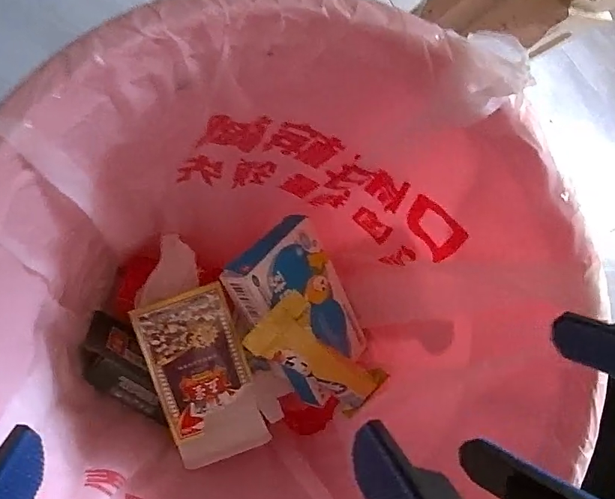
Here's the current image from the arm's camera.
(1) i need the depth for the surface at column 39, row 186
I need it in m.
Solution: The camera is 0.119 m from the surface at column 39, row 186.
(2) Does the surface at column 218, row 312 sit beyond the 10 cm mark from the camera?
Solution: yes
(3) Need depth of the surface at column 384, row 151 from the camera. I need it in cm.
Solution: That's 21.8 cm.
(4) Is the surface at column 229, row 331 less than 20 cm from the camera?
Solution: no
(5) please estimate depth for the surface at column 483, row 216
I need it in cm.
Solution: About 21.3 cm from the camera.
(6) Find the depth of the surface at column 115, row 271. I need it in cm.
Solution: Roughly 29.8 cm from the viewpoint.
